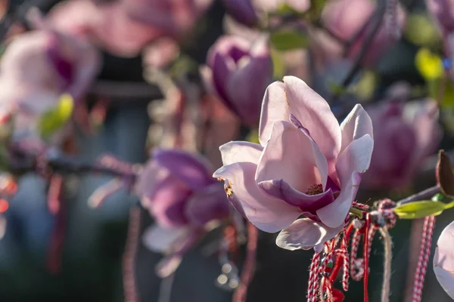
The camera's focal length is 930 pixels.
<question>How about the pink magnolia flower at 298,165, does it exceed 6 centimeters across? (yes/no)</question>
<answer>Yes</answer>
<question>The dangling cord at 57,223 — how long is it? Measure in centimetres. Number only.</question>
<answer>10.9</answer>
<question>From the camera, how far is the pink magnolia flower at 298,165? Measure in centimetres. Number only.</question>
<answer>61.8</answer>
<question>Find the depth of the thin twig at 421,195. Measure in centimetres. Number only.</question>
<answer>64.7</answer>
<question>How wide does the thin twig at 421,195 measure? Measure in centimetres. Number only.</question>
<answer>0.6</answer>
